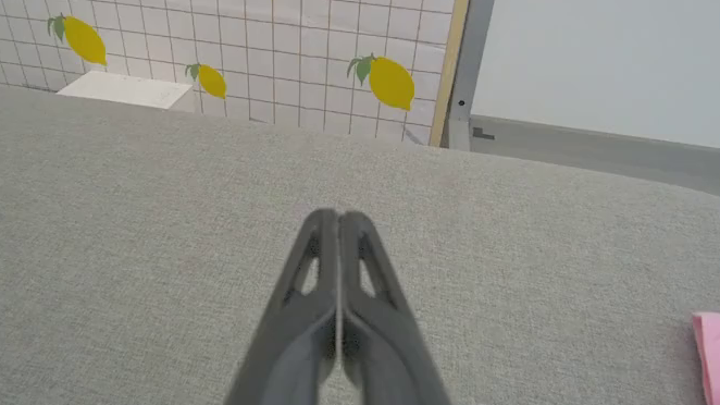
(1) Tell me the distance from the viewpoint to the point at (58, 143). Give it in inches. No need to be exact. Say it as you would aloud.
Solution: Fourteen inches.
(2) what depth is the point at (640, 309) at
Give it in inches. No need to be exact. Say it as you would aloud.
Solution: Twelve inches.
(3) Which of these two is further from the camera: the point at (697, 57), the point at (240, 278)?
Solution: The point at (697, 57).
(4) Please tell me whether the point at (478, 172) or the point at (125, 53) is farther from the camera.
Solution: The point at (125, 53).
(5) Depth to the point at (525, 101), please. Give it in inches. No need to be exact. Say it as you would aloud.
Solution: Thirty-nine inches.
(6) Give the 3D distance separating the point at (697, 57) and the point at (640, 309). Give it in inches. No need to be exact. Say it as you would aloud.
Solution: Thirty inches.
